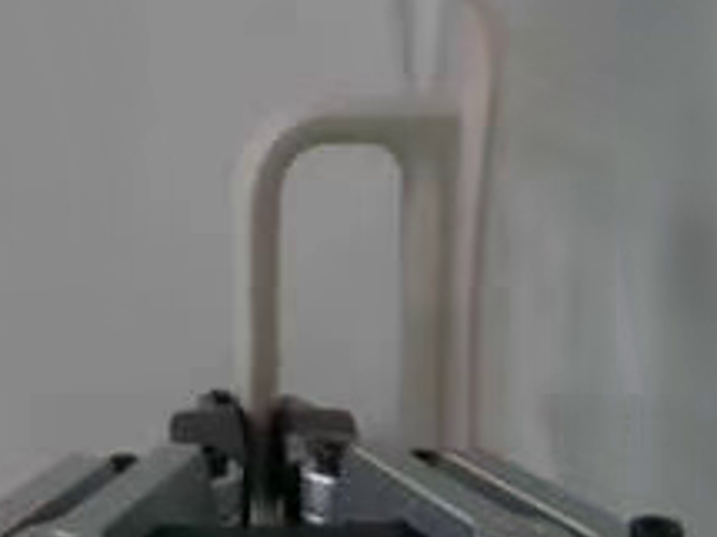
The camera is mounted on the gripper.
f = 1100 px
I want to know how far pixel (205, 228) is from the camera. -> 0.610 m, roughly.
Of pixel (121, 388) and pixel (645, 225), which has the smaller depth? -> Pixel (645, 225) is in front.
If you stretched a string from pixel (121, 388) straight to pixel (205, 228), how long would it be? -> Roughly 0.107 m.
